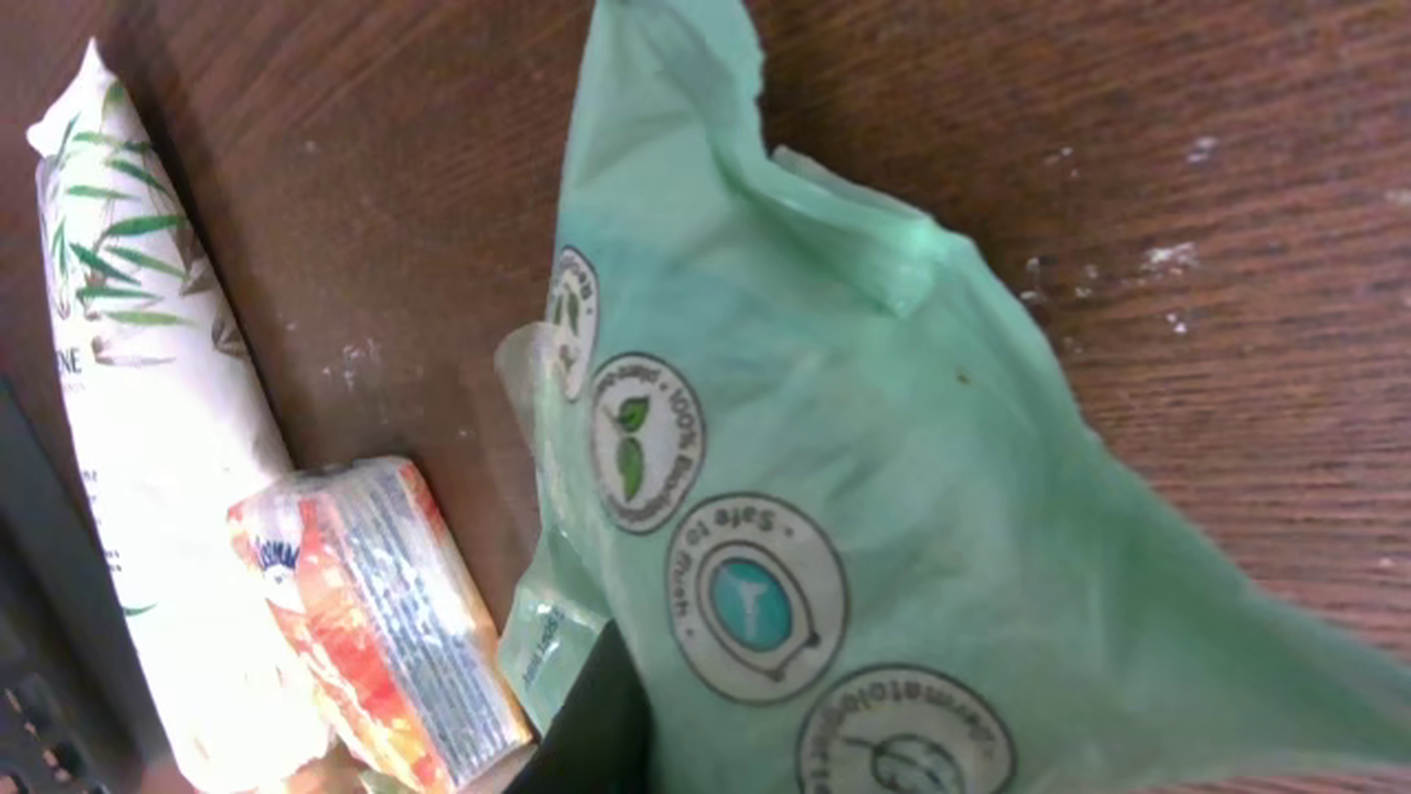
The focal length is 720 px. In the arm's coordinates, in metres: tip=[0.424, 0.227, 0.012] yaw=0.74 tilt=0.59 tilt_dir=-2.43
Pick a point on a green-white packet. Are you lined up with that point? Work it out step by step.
Green-white packet: pixel (929, 614)
Spot straight below the gripper: (775, 572)
Error right in the picture ≈ 0.031 m
Error up in the picture ≈ 0.029 m, after correcting for the viewing angle (in raw pixels, the point is below the landing spot)
Picture right, in the arm's axes = (cos(yaw), sin(yaw)) = (cos(0.74), sin(0.74)) = (0.738, 0.674)
Picture up, in the arm's axes = (-sin(yaw), cos(yaw)) = (-0.674, 0.738)
Move = error right × picture right + error up × picture up = 0.031 × (0.738, 0.674) + 0.029 × (-0.674, 0.738) = (0.003, 0.042) m
Goal = tip + move = (0.424, 0.227) + (0.003, 0.042) = (0.427, 0.269) m
Distance to move = √(0.003² + 0.042²) = 0.042 m
Lined up (within 0.02 m)? 0.042 ≥ 0.02, so no
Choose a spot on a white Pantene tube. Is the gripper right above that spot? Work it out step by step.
White Pantene tube: pixel (179, 448)
Spot straight below the gripper: (775, 572)
Error right in the picture ≈ -0.153 m
Error up in the picture ≈ -0.013 m, after correcting for the viewing angle (in raw pixels, the point is above the landing spot)
Picture right, in the arm's axes = (cos(yaw), sin(yaw)) = (cos(0.74), sin(0.74)) = (0.738, 0.674)
Picture up, in the arm's axes = (-sin(yaw), cos(yaw)) = (-0.674, 0.738)
Move = error right × picture right + error up × picture up = -0.153 × (0.738, 0.674) + (-0.013) × (-0.674, 0.738) = (-0.104, -0.113) m
Goal = tip + move = (0.424, 0.227) + (-0.104, -0.113) = (0.320, 0.114) m
Distance to move = √((-0.104)² + (-0.113)²) = 0.154 m
Lined up (within 0.02 m)? 0.154 ≥ 0.02, so no
